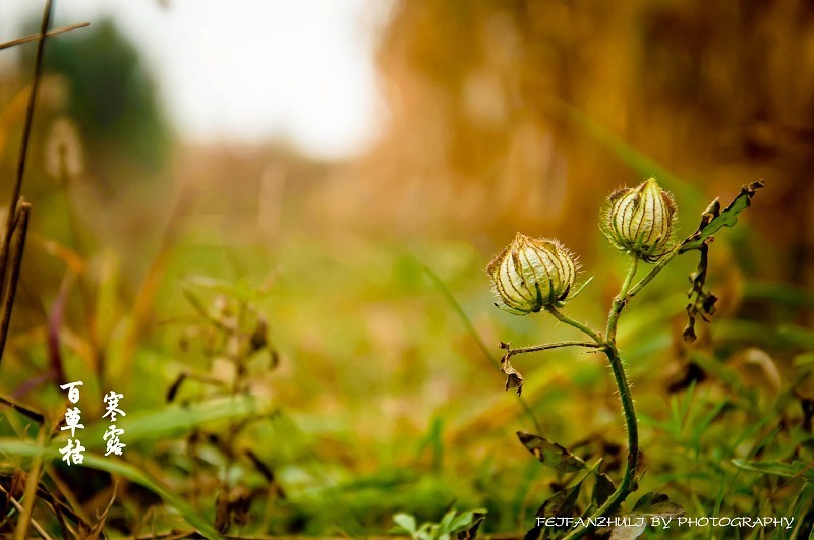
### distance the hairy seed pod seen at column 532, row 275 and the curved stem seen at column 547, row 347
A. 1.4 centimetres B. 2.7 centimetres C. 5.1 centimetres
A

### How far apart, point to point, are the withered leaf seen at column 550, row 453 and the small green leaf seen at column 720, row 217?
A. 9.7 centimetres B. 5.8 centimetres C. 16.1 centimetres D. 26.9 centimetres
B

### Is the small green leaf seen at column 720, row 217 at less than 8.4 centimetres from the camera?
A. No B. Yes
A

